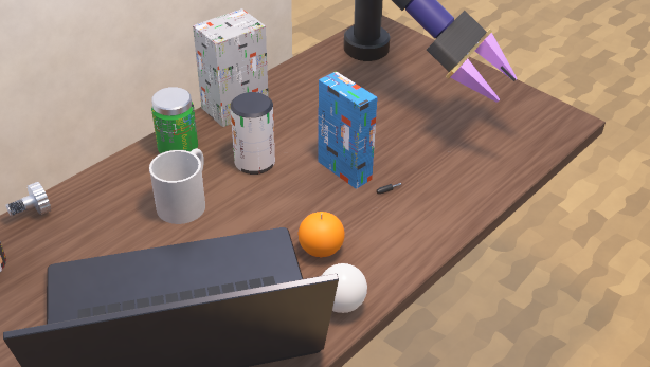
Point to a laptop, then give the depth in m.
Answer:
(175, 327), 0.910 m

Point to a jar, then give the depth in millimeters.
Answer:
[174,120], 1319 millimeters

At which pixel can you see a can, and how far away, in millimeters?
(253, 132), 1291 millimeters

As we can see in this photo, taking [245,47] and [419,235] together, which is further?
[245,47]

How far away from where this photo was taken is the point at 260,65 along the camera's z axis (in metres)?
1.420

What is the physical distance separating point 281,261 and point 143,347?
0.978 ft

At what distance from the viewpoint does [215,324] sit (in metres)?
0.928

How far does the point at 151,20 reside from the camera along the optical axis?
1.669 metres

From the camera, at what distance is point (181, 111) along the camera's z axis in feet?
4.325

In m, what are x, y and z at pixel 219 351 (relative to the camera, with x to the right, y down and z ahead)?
(-0.126, 0.202, 1.001)

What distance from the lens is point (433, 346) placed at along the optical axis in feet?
7.000

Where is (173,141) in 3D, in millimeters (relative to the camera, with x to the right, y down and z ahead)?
(-243, -68, 1347)

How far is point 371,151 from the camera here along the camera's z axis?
1.301 m

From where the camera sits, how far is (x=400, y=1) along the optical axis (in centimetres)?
127.7

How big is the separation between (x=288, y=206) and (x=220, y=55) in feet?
0.899

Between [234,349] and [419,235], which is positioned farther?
[419,235]

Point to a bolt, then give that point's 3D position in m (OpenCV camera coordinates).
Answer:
[31, 201], at (-0.434, 0.027, 1.254)

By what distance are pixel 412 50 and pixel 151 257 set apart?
71.8 centimetres

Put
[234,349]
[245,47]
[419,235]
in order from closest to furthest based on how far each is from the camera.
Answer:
[234,349] → [419,235] → [245,47]

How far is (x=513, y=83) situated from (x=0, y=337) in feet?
3.243

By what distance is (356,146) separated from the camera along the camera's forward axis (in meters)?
1.273
